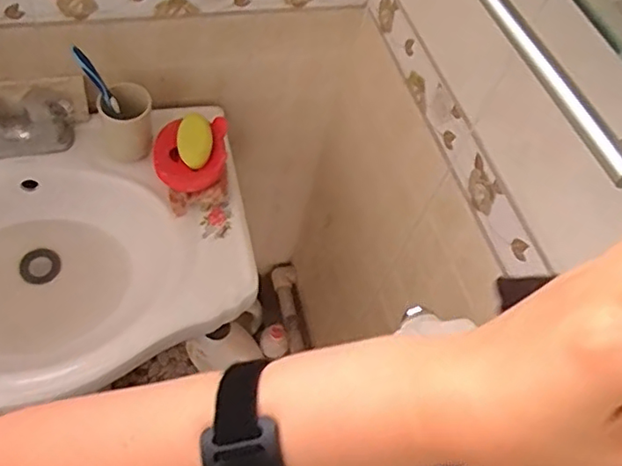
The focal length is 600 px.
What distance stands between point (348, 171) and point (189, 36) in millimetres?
353

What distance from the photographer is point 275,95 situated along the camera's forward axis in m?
0.994

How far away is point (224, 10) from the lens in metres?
0.795

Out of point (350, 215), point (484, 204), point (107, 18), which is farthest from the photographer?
point (350, 215)

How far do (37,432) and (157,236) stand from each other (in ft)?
1.847

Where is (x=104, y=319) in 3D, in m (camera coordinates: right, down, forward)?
(-0.288, 0.121, 0.824)

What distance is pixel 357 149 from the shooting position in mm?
964

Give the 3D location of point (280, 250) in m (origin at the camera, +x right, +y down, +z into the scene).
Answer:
(-0.070, 0.037, 1.354)

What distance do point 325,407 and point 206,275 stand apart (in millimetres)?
567

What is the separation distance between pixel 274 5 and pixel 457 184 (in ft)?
1.139

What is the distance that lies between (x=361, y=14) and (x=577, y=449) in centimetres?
75.8

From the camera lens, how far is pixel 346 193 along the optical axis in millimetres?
1080

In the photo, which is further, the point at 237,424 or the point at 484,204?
the point at 484,204

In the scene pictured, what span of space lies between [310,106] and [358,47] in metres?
0.148

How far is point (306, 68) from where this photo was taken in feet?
3.105

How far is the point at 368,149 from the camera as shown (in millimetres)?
941

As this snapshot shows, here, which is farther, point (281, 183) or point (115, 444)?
point (281, 183)

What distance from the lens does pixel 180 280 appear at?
80.9cm

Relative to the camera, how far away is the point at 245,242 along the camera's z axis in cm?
82.6

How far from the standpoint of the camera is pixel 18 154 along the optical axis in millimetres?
809

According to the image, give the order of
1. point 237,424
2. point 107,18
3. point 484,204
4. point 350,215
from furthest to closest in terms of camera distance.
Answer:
point 350,215 > point 107,18 > point 484,204 > point 237,424

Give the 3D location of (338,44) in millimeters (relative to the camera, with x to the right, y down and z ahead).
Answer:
(41, -286, 908)

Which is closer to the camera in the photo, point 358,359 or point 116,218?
point 358,359
